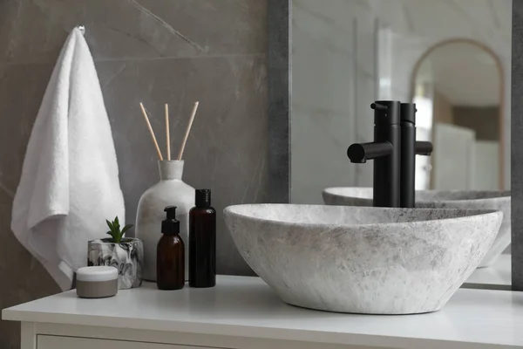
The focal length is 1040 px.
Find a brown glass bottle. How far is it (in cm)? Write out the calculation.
Position in the image: (202, 242)
Edges: (202, 189), (202, 286)
Span in pixels = 286 − 189 = 97 px
True span ≈ 15.5 cm
Distance = focal length × true span ÷ span in pixels = 1040 × 15.5 ÷ 97 = 166.2 cm
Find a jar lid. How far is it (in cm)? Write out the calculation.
Position in the image: (97, 274)
Edges: (77, 274), (117, 273)
Span in pixels = √((117 − 77)² + (274 − 273)²) = 40 px
True span ≈ 6.1 cm
Distance = focal length × true span ÷ span in pixels = 1040 × 6.1 ÷ 40 = 158.6 cm
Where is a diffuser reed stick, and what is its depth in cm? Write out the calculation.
Position in the image: (188, 130)
Edges: (179, 160), (197, 102)
Span in pixels = √((197 − 179)² + (160 − 102)²) = 61 px
True span ≈ 10.2 cm
Distance = focal length × true span ÷ span in pixels = 1040 × 10.2 ÷ 61 = 173.9 cm
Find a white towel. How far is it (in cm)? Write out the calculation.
Position in the image: (69, 169)
Edges: (58, 284), (79, 30)
Span in pixels = √((79 − 58)² + (284 − 30)²) = 255 px
True span ≈ 44.5 cm
Distance = focal length × true span ÷ span in pixels = 1040 × 44.5 ÷ 255 = 181.5 cm
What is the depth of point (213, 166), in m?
1.824
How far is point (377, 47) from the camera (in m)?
1.707
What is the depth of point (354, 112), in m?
1.720
